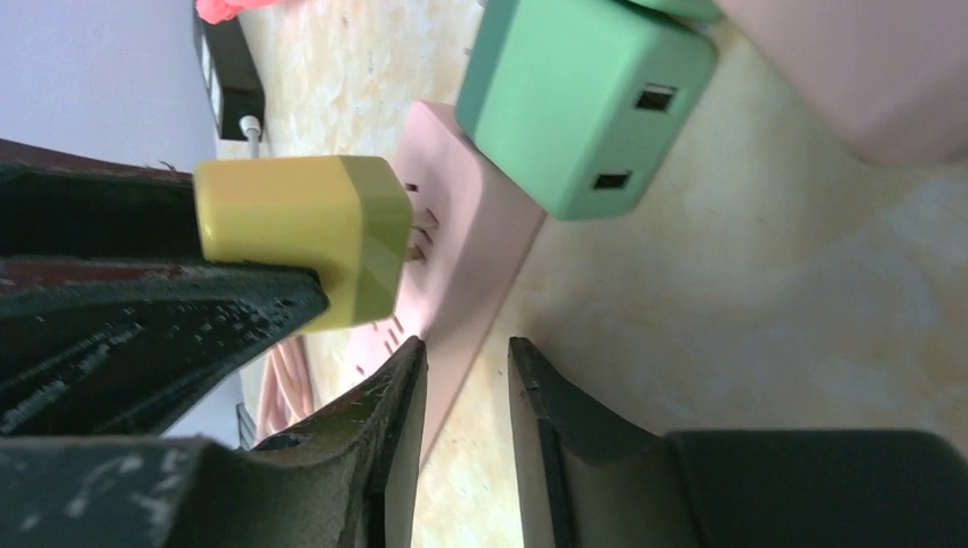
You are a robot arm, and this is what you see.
Query: Reading this photo right to left, which comes first, the yellow plug at (314, 211) or the teal plug at (589, 71)?
Result: the teal plug
Query: Which would be the incorrect pick if the instruction was 'take the one on the right in this view', the teal plug at (589, 71) or the yellow plug at (314, 211)?
Result: the yellow plug
Query: Suppose scene points in front of the lens get negative z values. Which object's z is the minimum of the two, the teal plug at (589, 71) or the pink power strip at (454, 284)?
Result: the pink power strip
